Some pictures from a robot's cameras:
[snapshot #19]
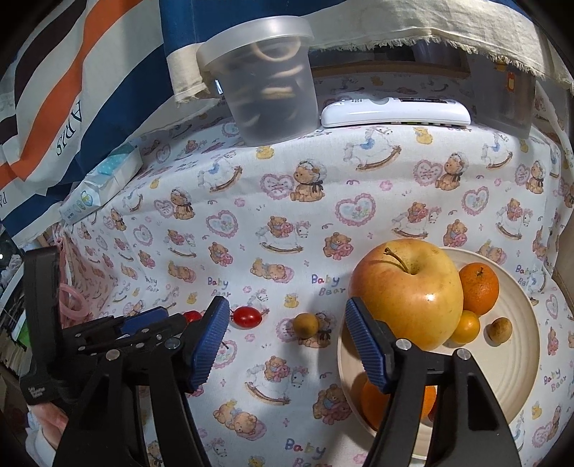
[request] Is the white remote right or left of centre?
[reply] right
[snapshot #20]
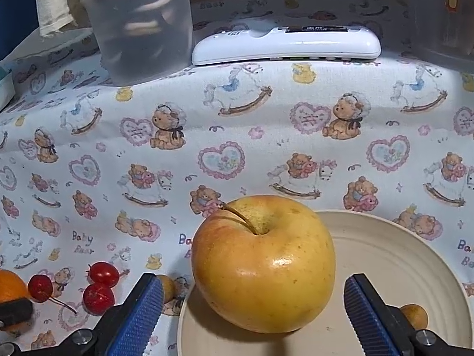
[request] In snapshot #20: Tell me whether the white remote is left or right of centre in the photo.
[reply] right
